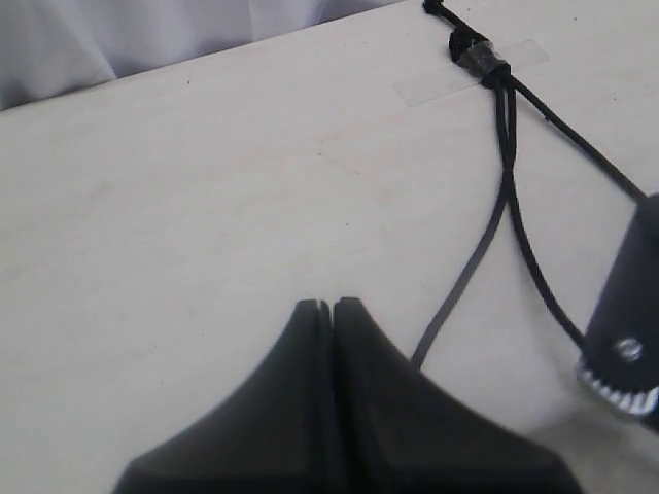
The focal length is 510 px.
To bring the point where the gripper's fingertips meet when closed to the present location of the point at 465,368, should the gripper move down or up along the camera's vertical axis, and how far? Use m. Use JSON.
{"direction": "down", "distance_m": 0.059}

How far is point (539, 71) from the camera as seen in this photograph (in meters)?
0.457

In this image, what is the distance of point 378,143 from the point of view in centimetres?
42.0

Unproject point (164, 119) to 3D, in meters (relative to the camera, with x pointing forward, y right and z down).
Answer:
(0.442, -0.142, -0.091)

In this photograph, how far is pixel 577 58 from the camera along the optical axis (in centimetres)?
46.4

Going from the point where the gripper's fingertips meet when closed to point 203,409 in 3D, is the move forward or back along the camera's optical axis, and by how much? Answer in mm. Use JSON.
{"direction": "forward", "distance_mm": 191}

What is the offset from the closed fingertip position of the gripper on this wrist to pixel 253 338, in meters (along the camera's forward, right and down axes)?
(0.214, -0.050, 0.043)

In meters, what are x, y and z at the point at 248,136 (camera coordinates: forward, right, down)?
(0.429, -0.067, -0.074)

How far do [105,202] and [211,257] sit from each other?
102 mm

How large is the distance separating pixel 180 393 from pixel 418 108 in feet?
0.961

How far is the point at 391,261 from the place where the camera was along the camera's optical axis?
1.181ft

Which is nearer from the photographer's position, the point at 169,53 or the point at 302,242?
the point at 302,242

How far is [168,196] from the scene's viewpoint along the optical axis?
0.398m

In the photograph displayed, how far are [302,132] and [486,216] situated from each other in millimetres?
165

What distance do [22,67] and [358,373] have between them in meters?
0.459

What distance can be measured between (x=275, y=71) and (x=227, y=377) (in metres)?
0.281

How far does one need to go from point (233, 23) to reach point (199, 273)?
0.251 metres

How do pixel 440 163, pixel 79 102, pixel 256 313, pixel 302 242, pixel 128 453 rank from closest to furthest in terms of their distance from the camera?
1. pixel 128 453
2. pixel 256 313
3. pixel 302 242
4. pixel 440 163
5. pixel 79 102

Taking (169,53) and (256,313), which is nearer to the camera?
(256,313)

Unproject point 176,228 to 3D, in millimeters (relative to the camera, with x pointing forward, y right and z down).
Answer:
(381, -113, 4)

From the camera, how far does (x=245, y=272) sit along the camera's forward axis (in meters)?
0.360

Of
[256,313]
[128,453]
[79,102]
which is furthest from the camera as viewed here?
[79,102]

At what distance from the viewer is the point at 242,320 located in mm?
340

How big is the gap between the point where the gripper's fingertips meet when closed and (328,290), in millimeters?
231

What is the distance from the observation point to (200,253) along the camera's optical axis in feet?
1.211

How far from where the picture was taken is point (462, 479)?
0.165 ft

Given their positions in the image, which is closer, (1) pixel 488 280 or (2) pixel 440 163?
(1) pixel 488 280
